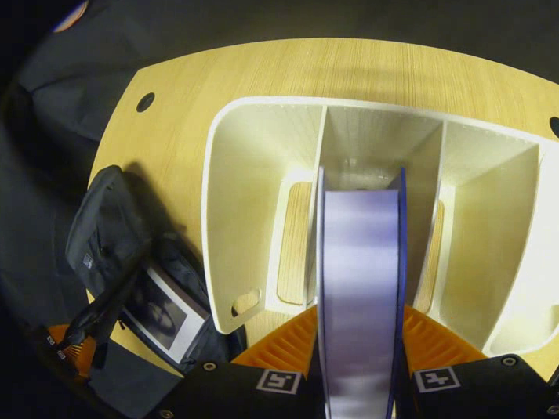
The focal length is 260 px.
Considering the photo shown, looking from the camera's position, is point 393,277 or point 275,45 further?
point 275,45

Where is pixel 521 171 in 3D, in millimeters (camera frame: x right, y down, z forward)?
(184, -35, 124)

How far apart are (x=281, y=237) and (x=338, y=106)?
220mm

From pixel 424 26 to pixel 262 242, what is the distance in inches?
17.07

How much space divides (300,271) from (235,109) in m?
0.23

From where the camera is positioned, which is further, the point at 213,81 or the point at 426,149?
the point at 213,81

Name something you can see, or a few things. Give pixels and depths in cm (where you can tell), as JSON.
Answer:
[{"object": "book", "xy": [360, 294], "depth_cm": 9.9}, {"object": "schoolbag", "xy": [99, 231]}, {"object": "bookshelf", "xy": [256, 153], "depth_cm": 23.9}]

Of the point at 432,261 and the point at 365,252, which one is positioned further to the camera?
the point at 432,261

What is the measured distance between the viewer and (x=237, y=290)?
0.25 meters

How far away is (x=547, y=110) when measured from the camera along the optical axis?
21.8cm

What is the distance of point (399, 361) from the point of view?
7.7 cm

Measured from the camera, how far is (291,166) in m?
0.31

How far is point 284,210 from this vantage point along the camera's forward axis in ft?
1.08

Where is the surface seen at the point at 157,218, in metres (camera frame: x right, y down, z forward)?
(-0.214, 0.017, 0.394)

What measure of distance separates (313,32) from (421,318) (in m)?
0.48

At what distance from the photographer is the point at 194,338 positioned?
12.60 inches

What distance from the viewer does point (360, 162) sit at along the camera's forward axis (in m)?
0.25

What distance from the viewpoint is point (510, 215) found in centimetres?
13.9
